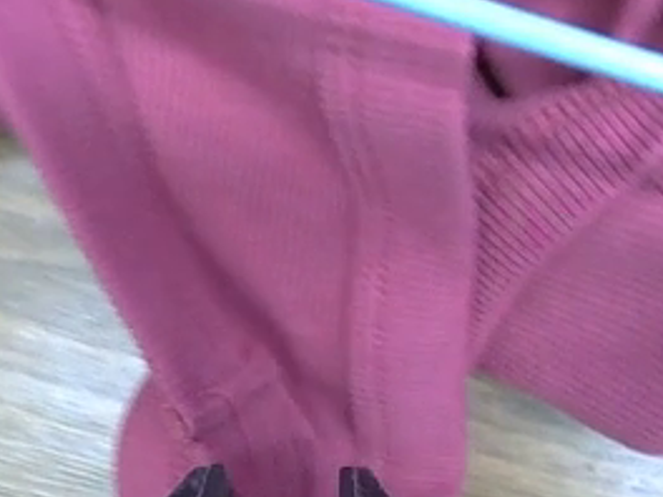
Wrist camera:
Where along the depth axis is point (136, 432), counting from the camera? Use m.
Close to 0.188 m.
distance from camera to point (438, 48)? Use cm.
About 13.3 cm from the camera.
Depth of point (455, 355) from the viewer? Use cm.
It's roughly 15.8 cm from the lens.
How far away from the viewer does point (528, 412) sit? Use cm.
19.1 cm.
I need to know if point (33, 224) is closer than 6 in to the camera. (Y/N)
N
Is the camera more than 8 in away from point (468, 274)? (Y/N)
N
